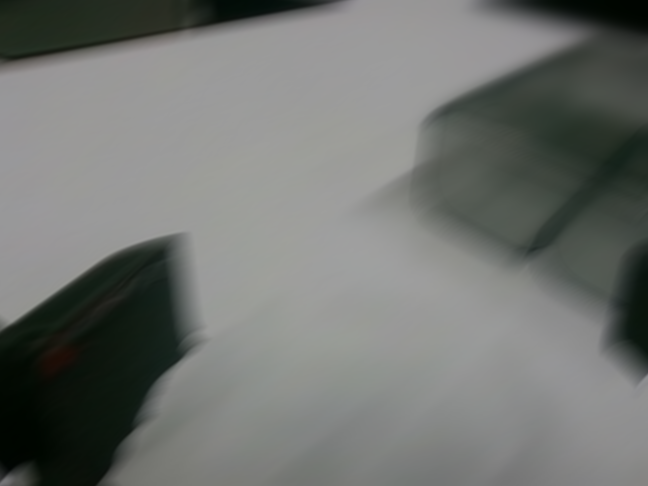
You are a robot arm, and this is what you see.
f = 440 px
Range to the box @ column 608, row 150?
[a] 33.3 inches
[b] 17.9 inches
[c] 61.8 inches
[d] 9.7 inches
[d] 9.7 inches
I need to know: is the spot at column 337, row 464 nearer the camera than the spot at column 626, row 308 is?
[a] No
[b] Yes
[a] No
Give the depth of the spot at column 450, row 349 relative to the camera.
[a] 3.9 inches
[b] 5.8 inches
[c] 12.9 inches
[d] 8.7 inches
[b] 5.8 inches
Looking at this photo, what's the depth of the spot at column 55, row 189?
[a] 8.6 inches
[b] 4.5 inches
[a] 8.6 inches
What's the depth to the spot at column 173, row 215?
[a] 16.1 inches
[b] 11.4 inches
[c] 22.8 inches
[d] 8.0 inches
[d] 8.0 inches
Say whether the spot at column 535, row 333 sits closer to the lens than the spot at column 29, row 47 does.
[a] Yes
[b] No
[a] Yes
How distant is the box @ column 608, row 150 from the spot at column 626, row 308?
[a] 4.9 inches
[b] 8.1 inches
[b] 8.1 inches
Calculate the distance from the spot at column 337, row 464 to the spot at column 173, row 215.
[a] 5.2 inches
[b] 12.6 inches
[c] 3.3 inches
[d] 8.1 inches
[a] 5.2 inches
